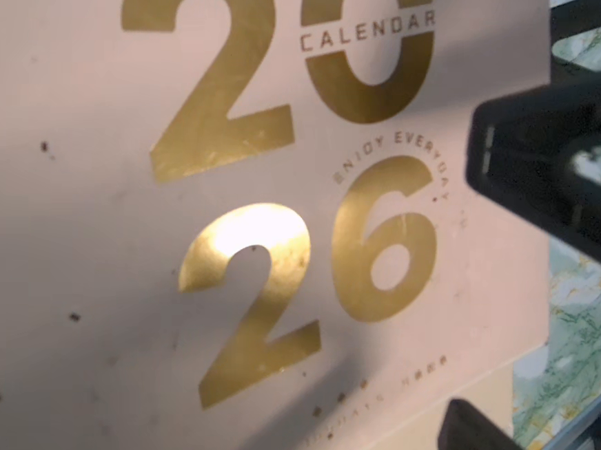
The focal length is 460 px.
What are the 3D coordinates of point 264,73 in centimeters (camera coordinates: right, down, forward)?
(-0.7, -2.7, 8.6)

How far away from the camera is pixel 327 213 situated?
0.340 ft

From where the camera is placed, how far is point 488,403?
6.29 inches

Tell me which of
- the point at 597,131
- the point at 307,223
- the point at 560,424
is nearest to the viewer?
the point at 597,131

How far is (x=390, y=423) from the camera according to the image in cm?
13.5

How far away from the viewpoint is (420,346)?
0.133m

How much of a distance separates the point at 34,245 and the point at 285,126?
5.1 cm

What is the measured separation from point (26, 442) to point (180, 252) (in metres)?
0.041

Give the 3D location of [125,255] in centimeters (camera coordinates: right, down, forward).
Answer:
(-3.1, 0.5, 8.0)

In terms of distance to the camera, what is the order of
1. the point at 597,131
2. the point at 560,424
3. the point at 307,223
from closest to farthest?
the point at 597,131
the point at 307,223
the point at 560,424

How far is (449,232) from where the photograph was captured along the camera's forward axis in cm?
12.8

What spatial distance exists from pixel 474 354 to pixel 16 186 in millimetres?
127

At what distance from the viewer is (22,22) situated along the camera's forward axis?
6.0cm

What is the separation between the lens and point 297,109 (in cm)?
9.3

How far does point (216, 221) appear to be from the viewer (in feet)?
0.291

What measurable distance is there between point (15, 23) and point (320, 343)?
88 mm

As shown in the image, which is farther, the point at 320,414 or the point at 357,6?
the point at 320,414

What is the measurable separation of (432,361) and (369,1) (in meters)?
0.089

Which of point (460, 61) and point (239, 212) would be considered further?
point (460, 61)

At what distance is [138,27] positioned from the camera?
7.1cm

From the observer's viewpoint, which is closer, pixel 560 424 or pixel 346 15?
pixel 346 15

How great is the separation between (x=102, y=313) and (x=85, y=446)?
0.024 meters

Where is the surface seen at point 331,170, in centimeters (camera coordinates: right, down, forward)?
(0.6, -1.1, 10.1)
